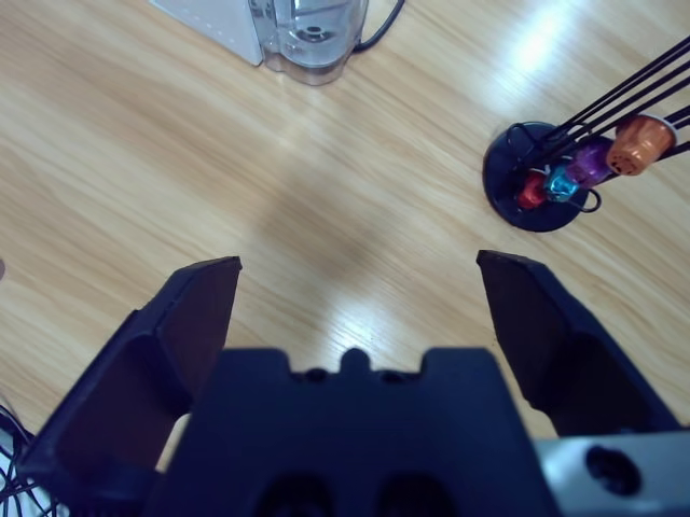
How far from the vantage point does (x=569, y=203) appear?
313 millimetres

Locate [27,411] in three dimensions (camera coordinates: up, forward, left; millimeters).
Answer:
(-119, 265, 282)

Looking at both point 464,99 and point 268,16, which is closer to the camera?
point 268,16

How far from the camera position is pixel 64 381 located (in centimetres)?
27.0

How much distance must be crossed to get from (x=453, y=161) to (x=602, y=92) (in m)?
0.192

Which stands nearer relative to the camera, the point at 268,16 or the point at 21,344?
the point at 268,16

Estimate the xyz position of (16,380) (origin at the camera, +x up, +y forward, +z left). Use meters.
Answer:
(-0.092, 0.265, 0.291)

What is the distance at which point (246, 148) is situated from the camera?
295 mm

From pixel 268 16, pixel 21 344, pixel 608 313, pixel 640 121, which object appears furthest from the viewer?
pixel 608 313

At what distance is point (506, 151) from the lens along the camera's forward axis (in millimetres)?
309

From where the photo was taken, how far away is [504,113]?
0.326 metres

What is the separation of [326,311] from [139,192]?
0.197 metres

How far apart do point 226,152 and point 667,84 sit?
48.6 cm

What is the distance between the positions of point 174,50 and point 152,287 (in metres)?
0.219

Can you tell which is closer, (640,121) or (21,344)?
(640,121)

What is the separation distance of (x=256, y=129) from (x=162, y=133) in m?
0.083

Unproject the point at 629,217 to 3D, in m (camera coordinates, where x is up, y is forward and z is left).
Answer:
(0.061, 0.336, -0.293)

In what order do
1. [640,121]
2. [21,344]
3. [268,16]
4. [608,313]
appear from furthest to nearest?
1. [608,313]
2. [21,344]
3. [268,16]
4. [640,121]

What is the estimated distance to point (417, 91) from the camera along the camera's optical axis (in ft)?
1.038

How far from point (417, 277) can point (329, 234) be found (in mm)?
94

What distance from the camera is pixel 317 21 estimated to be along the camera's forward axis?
0.233m

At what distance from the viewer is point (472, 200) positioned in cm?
31.8

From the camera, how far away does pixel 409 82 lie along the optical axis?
1.037 ft
